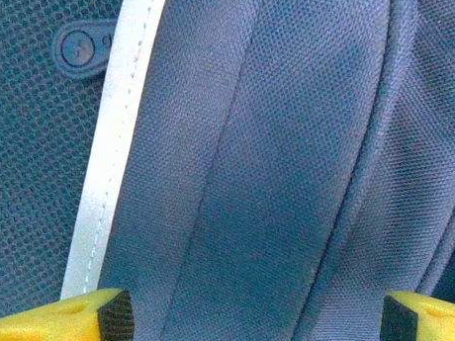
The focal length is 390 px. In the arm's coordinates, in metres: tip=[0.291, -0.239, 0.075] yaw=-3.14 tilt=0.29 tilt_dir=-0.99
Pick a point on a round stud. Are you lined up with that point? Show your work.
Round stud: at (81, 47)
Where the gripper would land: (259, 289)
Gap right in the image ≈ -0.044 m
Gap up in the image ≈ 0.062 m
Image right, in the arm's axes = (cos(yaw), sin(yaw)) = (cos(-3.14), sin(-3.14)) = (-1.000, -0.002)
Image up, in the arm's axes = (-sin(yaw), cos(yaw)) = (0.002, -1.000)
Move = gap right × image right + gap up × image up = -0.044 × (-1.000, -0.002) + 0.062 × (0.002, -1.000) = (0.044, -0.062) m
Target = tip + move = (0.291, -0.239) + (0.044, -0.062) = (0.335, -0.301) m
Distance to move = √(0.044² + (-0.062)²) = 0.076 m
Lined up (within 0.02 m)? 0.076 ≥ 0.02, so no
